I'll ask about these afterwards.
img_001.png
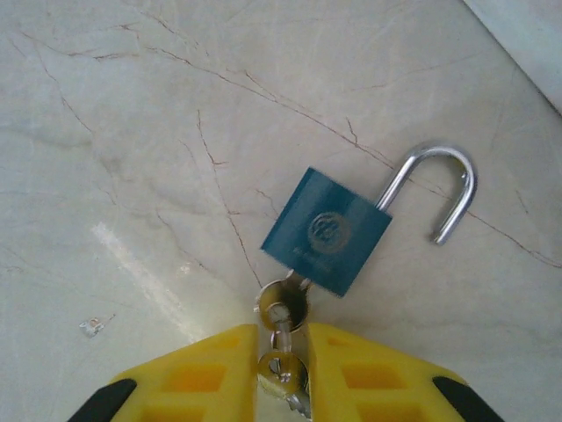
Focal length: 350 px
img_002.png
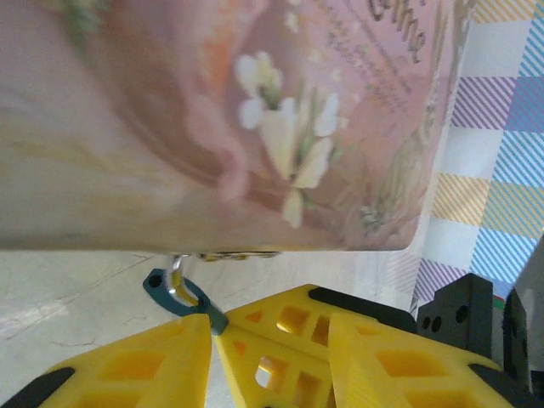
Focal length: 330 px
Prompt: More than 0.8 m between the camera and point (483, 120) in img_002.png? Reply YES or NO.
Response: NO

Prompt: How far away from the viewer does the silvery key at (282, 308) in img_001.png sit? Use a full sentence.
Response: The depth of the silvery key at (282, 308) in img_001.png is 0.092 m.

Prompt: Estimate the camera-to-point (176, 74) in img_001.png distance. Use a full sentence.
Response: Point (176, 74) in img_001.png has a depth from the camera of 0.099 m.

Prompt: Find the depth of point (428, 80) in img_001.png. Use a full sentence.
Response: Along the camera's viewing axis, point (428, 80) in img_001.png is 0.091 m out.

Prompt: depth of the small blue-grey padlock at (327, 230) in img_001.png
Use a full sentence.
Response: The z-distance from the camera to the small blue-grey padlock at (327, 230) in img_001.png is 0.085 m.

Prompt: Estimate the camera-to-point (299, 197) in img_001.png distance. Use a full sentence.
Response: Point (299, 197) in img_001.png is at a depth of 0.087 m.

